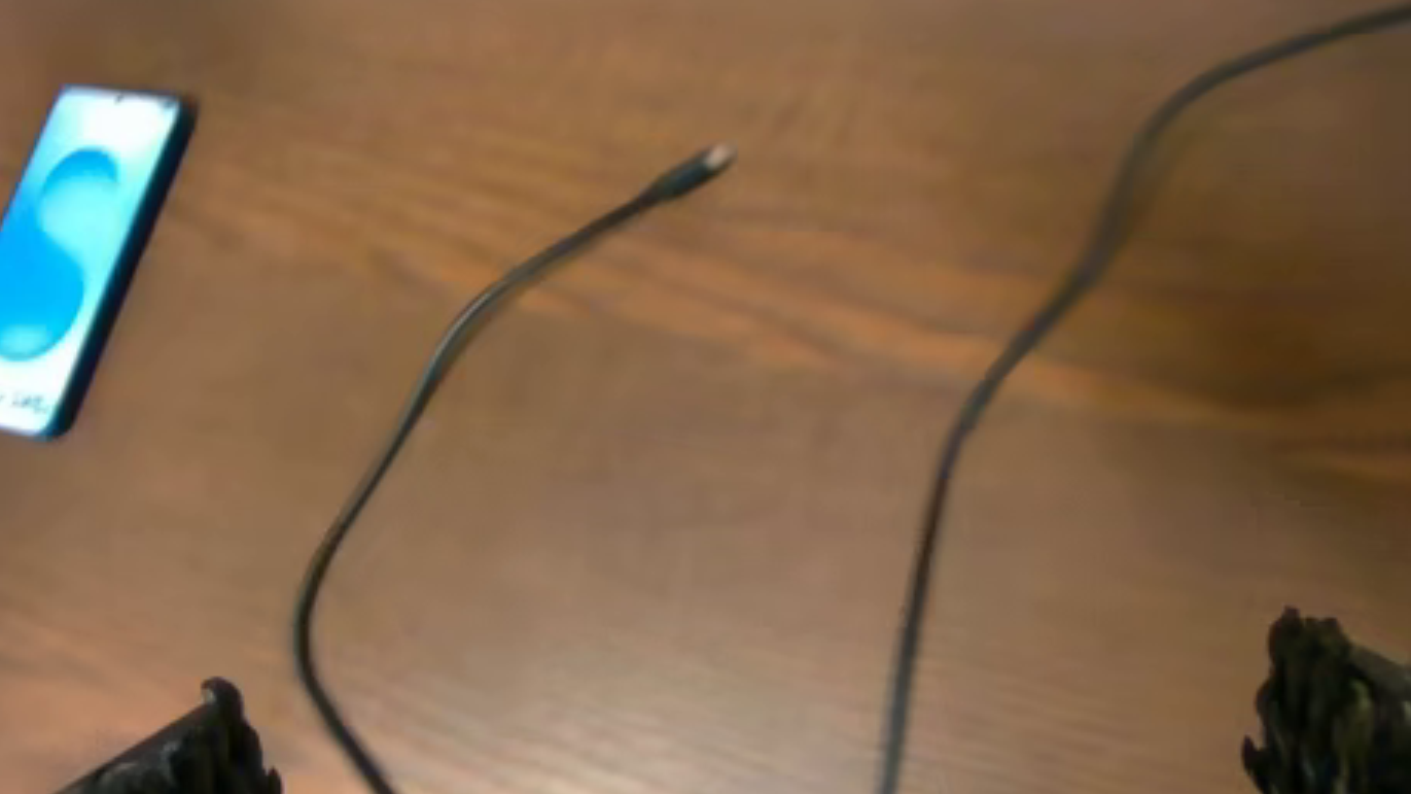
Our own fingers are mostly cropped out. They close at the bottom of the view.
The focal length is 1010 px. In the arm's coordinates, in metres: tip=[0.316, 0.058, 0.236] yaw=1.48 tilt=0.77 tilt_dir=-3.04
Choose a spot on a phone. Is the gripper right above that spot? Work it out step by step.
Phone: at (20, 356)
Going straight down, the gripper lands at: (866, 738)
Error right in the image ≈ -0.351 m
Error up in the image ≈ 0.148 m
Image right, in the arm's axes = (cos(yaw), sin(yaw)) = (cos(1.48), sin(1.48)) = (0.091, 0.996)
Image up, in the arm's axes = (-sin(yaw), cos(yaw)) = (-0.996, 0.091)
Move = error right · image right + error up · image up = -0.351 · (0.091, 0.996) + 0.148 · (-0.996, 0.091) = (-0.179, -0.336) m
Goal = tip + move = (0.316, 0.058) + (-0.179, -0.336) = (0.137, -0.278) m
Length of the move = √((-0.179)² + (-0.336)²) = 0.381 m
Lined up (within 0.02 m)? 0.381 ≥ 0.02, so no
